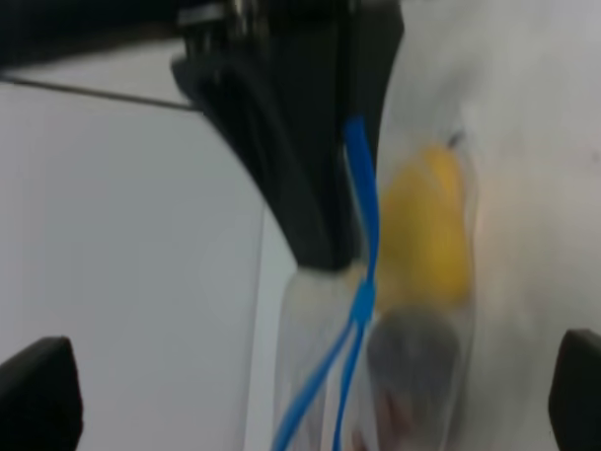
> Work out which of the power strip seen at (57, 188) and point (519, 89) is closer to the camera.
I can't spot any power strip.
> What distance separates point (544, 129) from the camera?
24 centimeters
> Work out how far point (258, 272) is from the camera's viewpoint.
58 centimeters
